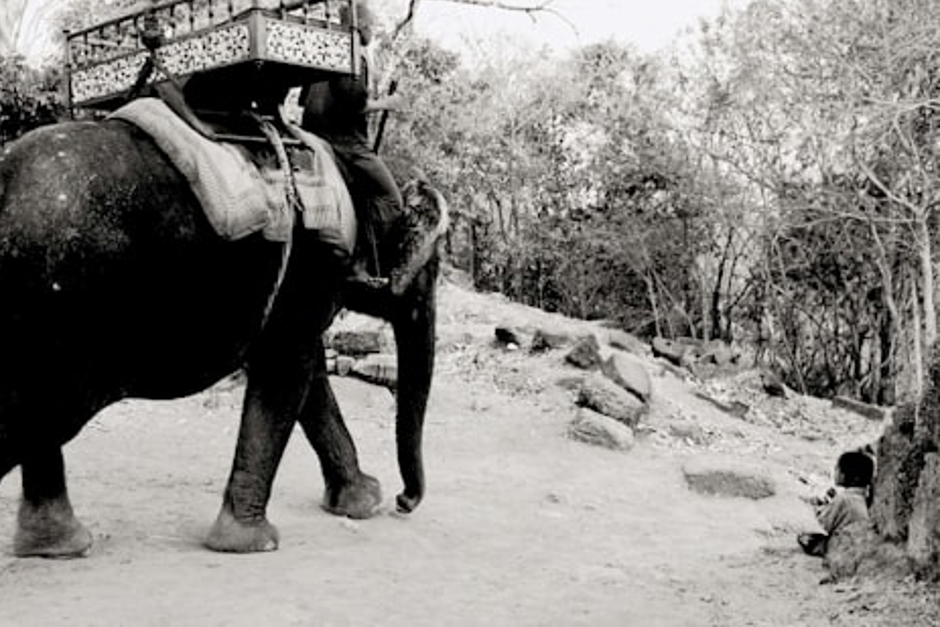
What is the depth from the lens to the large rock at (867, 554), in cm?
527.3
